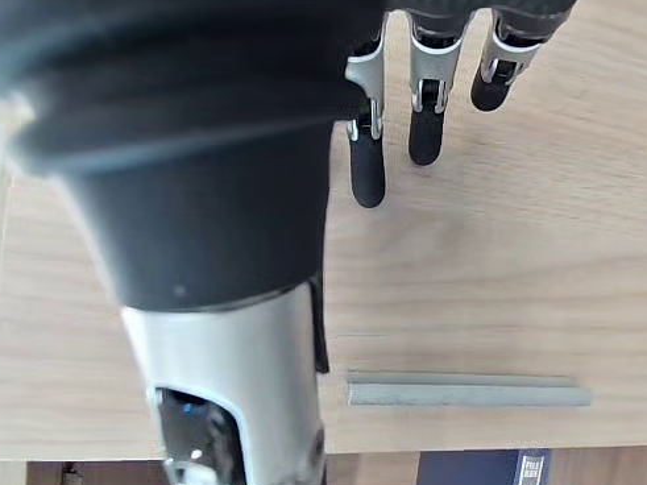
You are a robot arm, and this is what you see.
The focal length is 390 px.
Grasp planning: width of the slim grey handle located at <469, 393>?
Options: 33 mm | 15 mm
15 mm
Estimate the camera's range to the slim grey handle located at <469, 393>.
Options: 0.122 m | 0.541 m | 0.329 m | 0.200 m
0.200 m
